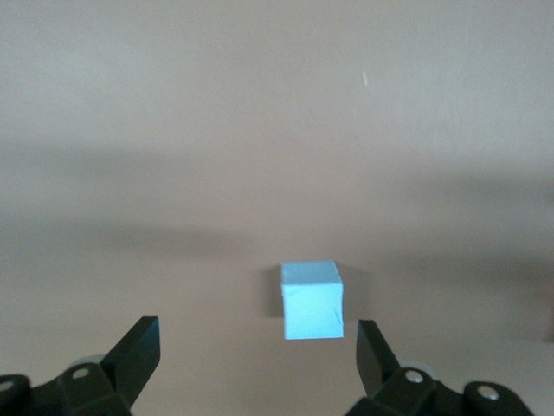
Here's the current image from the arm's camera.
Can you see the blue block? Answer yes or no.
Yes.

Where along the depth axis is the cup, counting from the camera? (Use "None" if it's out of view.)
None

